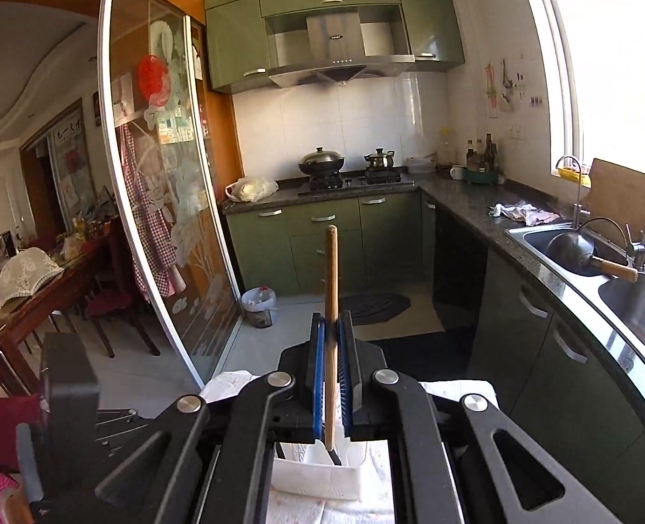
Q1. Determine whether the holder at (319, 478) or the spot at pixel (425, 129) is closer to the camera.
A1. The holder at (319, 478) is in front.

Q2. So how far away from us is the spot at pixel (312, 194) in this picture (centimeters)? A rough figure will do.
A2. It's 180 centimeters away.

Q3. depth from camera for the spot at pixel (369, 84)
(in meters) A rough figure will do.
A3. Its depth is about 1.91 meters.

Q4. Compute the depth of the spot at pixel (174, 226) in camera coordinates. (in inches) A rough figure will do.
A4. About 51 inches from the camera.

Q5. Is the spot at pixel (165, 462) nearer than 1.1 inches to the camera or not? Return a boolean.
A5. false

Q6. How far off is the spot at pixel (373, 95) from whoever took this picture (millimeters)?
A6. Estimated at 1944 millimeters.

